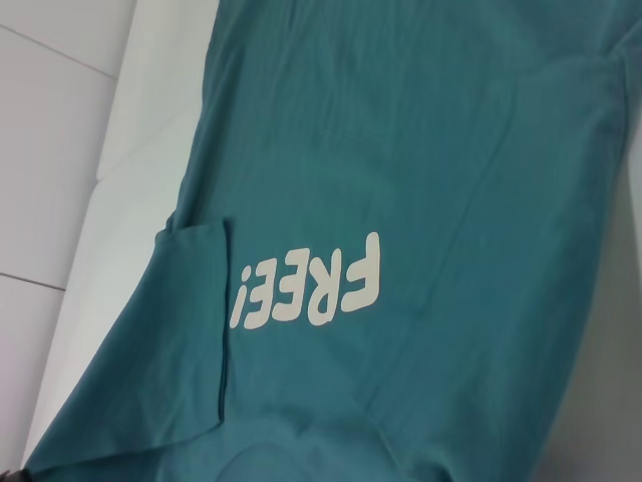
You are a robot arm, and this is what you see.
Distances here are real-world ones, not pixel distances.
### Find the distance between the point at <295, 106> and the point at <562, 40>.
24.8 centimeters

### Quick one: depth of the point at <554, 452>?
24.4 centimeters

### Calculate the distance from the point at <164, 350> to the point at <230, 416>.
10.7 centimeters

